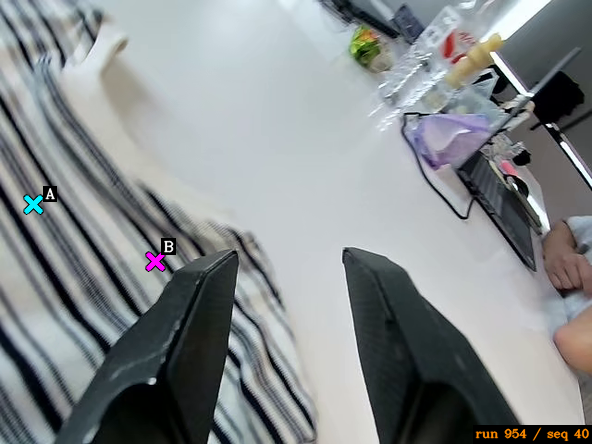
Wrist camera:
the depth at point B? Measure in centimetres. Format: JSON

{"result_cm": 14.7}

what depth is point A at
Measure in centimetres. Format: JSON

{"result_cm": 12.4}

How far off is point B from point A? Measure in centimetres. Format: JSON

{"result_cm": 5.6}

